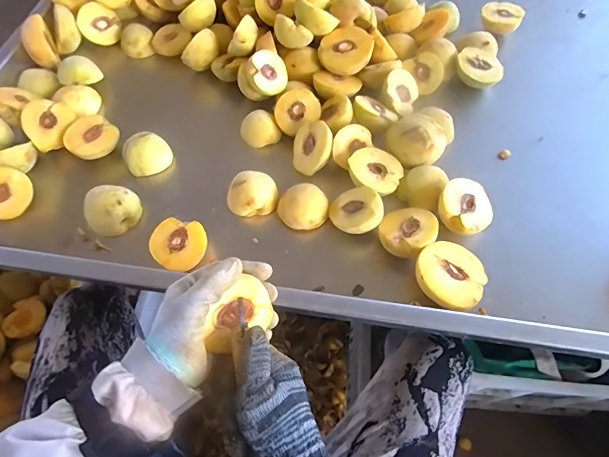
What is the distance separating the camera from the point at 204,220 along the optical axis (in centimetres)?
51.5

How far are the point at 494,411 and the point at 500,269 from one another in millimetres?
365

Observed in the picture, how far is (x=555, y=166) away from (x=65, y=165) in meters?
0.710

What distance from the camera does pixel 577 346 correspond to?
0.376 m

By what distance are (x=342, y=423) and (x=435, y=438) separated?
3.96 inches

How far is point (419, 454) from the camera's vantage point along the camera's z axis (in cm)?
38.5

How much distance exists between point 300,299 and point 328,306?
0.098 feet

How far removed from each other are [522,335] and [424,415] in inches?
4.89

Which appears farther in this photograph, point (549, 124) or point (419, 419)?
point (549, 124)

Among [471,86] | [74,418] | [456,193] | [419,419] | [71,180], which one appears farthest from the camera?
[471,86]

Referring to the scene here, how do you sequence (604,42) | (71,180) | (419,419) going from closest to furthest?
(419,419)
(71,180)
(604,42)

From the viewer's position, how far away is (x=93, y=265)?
1.426 ft

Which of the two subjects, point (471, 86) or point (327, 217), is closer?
point (327, 217)

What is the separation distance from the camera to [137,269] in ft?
1.428

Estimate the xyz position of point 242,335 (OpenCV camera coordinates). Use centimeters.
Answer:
(-5.1, 8.9, 32.8)

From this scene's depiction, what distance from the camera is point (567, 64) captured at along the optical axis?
25.99 inches

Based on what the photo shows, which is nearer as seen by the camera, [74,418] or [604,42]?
[74,418]

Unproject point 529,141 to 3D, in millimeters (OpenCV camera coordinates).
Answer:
(336, -130, 586)

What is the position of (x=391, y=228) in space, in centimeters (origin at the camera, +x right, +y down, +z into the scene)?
(10.4, 0.0, 47.1)

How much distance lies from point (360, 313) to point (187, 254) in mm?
212

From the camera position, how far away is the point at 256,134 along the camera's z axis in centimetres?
56.7

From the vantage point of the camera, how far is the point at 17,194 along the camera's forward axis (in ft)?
1.676

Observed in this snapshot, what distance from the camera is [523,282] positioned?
47.6 cm
